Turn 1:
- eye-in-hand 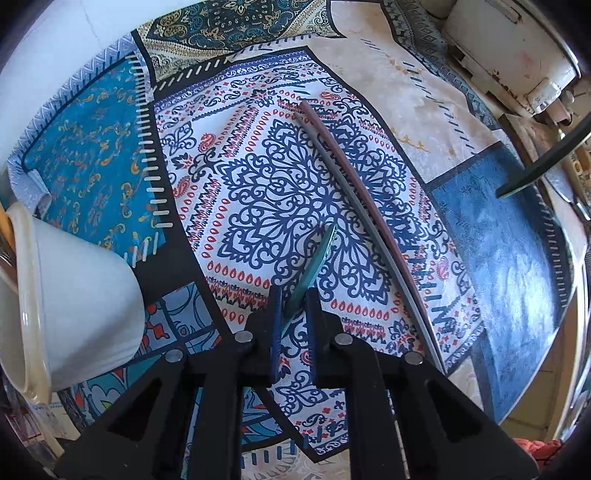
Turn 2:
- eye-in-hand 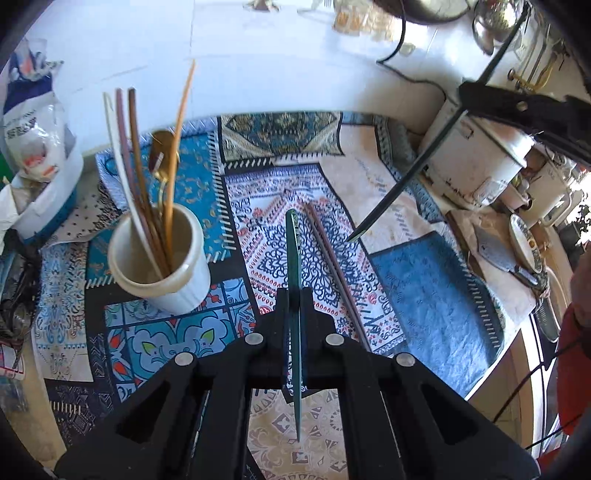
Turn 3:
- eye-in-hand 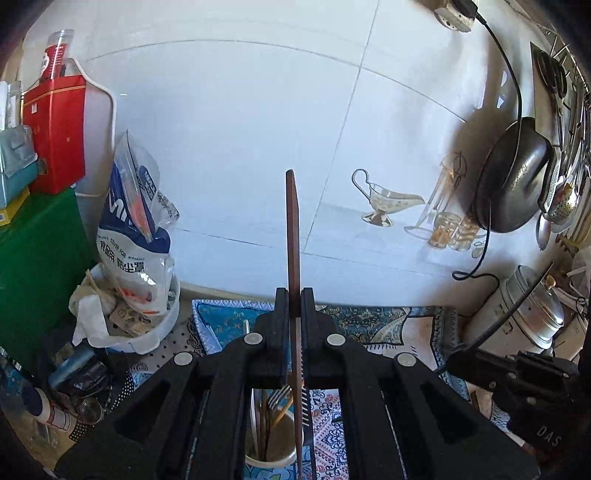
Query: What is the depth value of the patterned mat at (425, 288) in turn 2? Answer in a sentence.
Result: The patterned mat at (425, 288) in turn 2 has a depth from the camera of 308 millimeters.
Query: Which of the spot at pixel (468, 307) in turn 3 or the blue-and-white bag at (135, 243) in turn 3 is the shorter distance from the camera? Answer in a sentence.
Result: In the comparison between the spot at pixel (468, 307) in turn 3 and the blue-and-white bag at (135, 243) in turn 3, the closer to the camera is the blue-and-white bag at (135, 243) in turn 3.
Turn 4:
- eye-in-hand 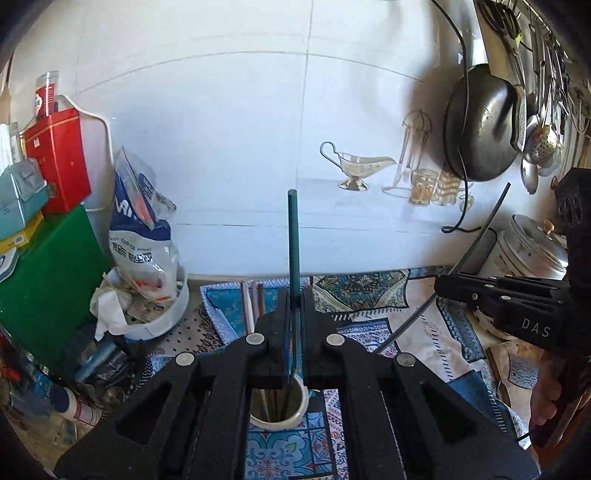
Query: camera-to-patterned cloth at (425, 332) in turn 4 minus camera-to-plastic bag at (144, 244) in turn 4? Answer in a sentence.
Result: The front-to-back separation from the plastic bag at (144, 244) in turn 4 back to the patterned cloth at (425, 332) in turn 4 is 147 millimeters.
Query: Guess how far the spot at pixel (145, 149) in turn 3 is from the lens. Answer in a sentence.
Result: By my estimate, the spot at pixel (145, 149) in turn 3 is 241 millimeters from the camera.
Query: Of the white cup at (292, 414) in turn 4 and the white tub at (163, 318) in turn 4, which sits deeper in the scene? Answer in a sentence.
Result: As for the white cup at (292, 414) in turn 4 and the white tub at (163, 318) in turn 4, the farther away is the white tub.
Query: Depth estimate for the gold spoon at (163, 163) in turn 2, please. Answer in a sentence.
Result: Looking through the camera, the gold spoon at (163, 163) in turn 2 is about 166 millimeters away.
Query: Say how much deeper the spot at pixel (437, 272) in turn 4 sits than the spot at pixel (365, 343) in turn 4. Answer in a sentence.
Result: With the spot at pixel (365, 343) in turn 4 set to zero depth, the spot at pixel (437, 272) in turn 4 sits at 104 millimeters.
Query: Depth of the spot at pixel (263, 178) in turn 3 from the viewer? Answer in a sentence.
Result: The photo places the spot at pixel (263, 178) in turn 3 at a depth of 303 millimeters.
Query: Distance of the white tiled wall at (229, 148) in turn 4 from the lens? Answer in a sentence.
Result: The white tiled wall at (229, 148) in turn 4 appears at a camera distance of 322 millimeters.
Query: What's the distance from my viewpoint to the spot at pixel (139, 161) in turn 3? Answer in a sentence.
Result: Measured from the camera, the spot at pixel (139, 161) in turn 3 is 216 millimeters away.
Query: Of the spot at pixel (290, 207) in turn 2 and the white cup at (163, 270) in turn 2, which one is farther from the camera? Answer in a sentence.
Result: As for the white cup at (163, 270) in turn 2 and the spot at pixel (290, 207) in turn 2, the farther away is the spot at pixel (290, 207) in turn 2.
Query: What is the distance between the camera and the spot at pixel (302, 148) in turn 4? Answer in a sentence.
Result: The camera depth at the spot at pixel (302, 148) in turn 4 is 332 millimeters.
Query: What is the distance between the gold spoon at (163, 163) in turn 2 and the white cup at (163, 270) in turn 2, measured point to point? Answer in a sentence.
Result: The distance from the gold spoon at (163, 163) in turn 2 to the white cup at (163, 270) in turn 2 is 104 millimeters.
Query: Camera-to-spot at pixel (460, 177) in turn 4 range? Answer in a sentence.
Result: From the lens, the spot at pixel (460, 177) in turn 4 is about 343 millimeters away.
